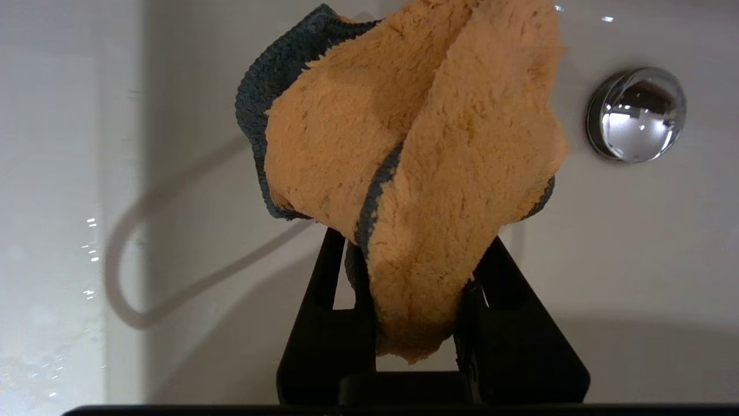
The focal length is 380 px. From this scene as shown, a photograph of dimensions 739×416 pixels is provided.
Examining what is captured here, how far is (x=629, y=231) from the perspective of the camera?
0.973 ft

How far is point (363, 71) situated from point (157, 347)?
217mm

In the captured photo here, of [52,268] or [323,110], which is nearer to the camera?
[323,110]

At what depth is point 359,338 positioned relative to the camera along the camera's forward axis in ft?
0.26

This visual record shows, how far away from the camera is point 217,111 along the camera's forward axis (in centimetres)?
20.2

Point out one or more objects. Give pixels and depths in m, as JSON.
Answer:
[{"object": "towel", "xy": [416, 173], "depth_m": 0.076}]

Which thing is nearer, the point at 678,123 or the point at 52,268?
the point at 52,268

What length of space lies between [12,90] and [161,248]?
10.7cm

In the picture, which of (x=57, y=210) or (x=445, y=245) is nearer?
(x=445, y=245)

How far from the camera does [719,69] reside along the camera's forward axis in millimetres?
282

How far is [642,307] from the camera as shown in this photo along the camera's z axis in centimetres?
30.4

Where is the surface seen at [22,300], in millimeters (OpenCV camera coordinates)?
(-193, 48, 206)

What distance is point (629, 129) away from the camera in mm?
279

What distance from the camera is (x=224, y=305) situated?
0.22m

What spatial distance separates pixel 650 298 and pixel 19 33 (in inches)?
17.77

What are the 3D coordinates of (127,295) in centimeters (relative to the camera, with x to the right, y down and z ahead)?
(-14.0, 4.7, 21.4)

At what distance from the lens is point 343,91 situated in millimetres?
84

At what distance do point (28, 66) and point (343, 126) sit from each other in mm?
206
